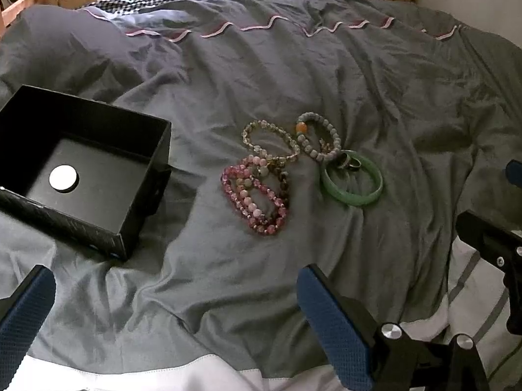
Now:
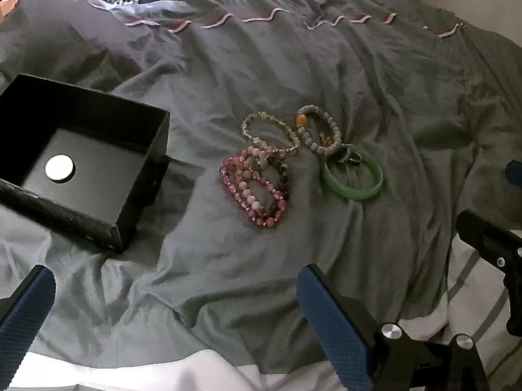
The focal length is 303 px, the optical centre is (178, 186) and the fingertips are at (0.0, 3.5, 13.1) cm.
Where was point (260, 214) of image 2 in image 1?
[261, 221]
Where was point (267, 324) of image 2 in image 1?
[269, 329]
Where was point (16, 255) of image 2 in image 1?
[21, 263]
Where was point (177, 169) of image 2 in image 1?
[179, 178]
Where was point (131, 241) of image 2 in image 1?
[135, 249]
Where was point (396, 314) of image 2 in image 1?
[397, 316]
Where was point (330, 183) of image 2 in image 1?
[330, 189]
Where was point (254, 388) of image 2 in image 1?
out of view
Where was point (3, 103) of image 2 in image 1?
[7, 114]
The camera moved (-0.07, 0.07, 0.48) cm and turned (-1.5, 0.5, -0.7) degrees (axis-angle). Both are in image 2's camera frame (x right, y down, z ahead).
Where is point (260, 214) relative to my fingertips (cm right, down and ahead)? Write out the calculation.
In image 1: (261, 221)
Lens distortion: small
Without the rotation = (261, 221) rotated by (1.5, -0.5, 0.7) degrees = (258, 214)
Disparity in x = 258 - 260 = -2 px, too small to triangulate
Estimated depth ~ 25.5 cm
Right of the camera ~ 7.1 cm
Down from the camera ~ 2.4 cm
Offset = (right, down, depth) - fingertips = (7.1, 2.4, 25.5) - (0.0, 3.5, 13.1) = (7.1, -1.1, 12.4) cm
Would closing now pinch that exact spot? no
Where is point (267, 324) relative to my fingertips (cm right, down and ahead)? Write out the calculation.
In image 1: (269, 329)
Lens distortion: too large to triangulate
Estimated depth ~ 19.7 cm
Right of the camera ~ 6.5 cm
Down from the camera ~ 10.0 cm
Offset = (right, down, depth) - fingertips = (6.5, 10.0, 19.7) - (0.0, 3.5, 13.1) = (6.5, 6.5, 6.6) cm
Would closing now pinch that exact spot? no
